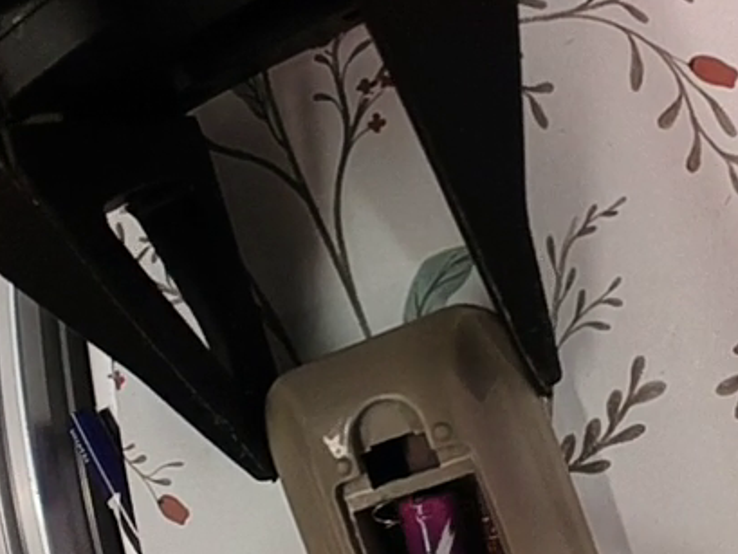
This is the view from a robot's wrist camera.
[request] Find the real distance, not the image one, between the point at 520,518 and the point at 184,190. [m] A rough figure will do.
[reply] 0.09 m
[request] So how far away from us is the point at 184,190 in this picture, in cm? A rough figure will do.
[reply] 12 cm
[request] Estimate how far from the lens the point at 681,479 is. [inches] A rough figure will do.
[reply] 4 in
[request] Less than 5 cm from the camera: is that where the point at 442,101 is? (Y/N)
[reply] N
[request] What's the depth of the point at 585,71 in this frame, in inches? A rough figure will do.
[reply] 5 in
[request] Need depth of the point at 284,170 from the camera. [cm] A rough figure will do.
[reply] 14 cm
